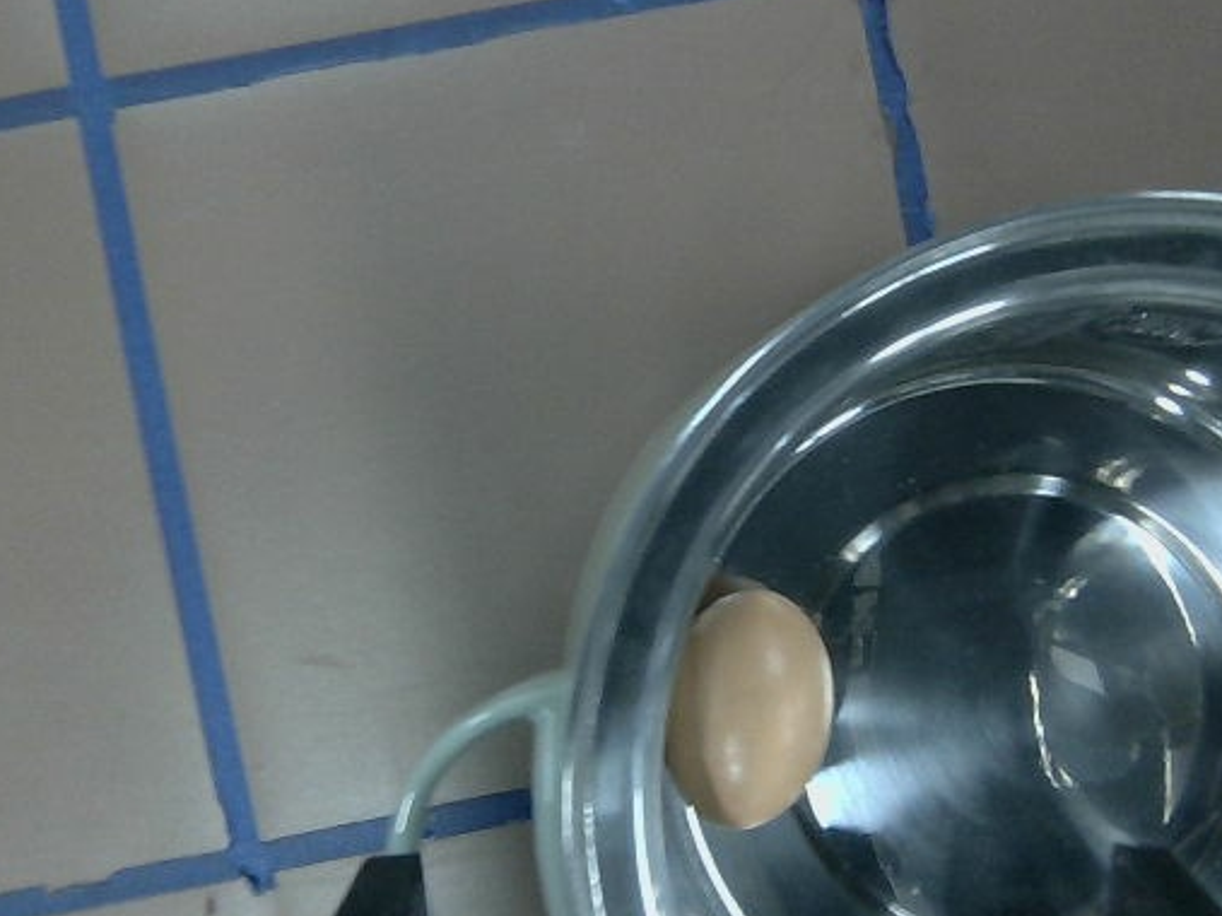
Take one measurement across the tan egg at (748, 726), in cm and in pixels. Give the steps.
Actual span ≈ 5.8 cm
Opposite edges: (729, 825), (775, 594)
Apparent span = √((775 − 729)² + (825 − 594)²) = 236 px
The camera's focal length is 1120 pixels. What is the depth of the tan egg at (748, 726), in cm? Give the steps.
Distance = focal length × actual span / apparent span = 1120 × 5.8 / 236 = 27.5 cm
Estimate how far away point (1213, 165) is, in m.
0.356
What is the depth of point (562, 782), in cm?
21.5
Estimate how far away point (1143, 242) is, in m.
0.223
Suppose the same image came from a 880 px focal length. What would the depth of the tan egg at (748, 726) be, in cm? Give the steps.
Distance = focal length × actual span / apparent span = 880 × 5.8 / 236 = 21.6 cm
